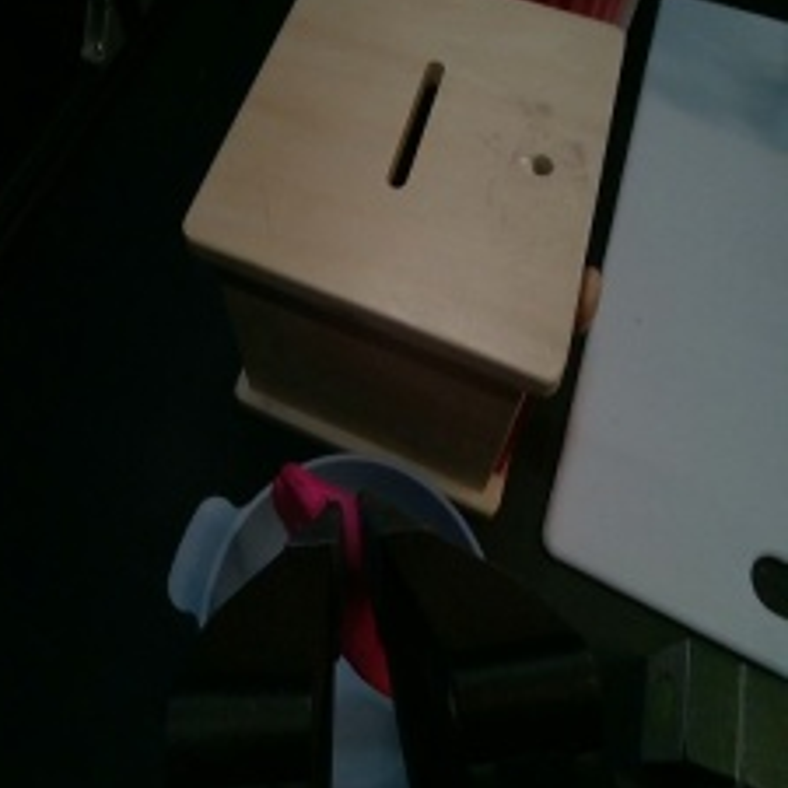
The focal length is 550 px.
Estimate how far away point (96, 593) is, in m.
0.302
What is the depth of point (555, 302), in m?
0.216
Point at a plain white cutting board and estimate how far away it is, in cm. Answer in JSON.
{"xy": [670, 481], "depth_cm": 30.5}
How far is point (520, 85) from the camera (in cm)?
25.9
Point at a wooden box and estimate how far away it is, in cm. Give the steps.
Position in the image: (397, 208)
Edge pixels: (235, 127), (579, 283)
Apparent size = √((579 − 235)² + (283 − 127)²) = 378 px
True size ≈ 16.4 cm
Distance from the camera = focal length × true size / apparent size = 550 × 16.4 / 378 = 23.9 cm
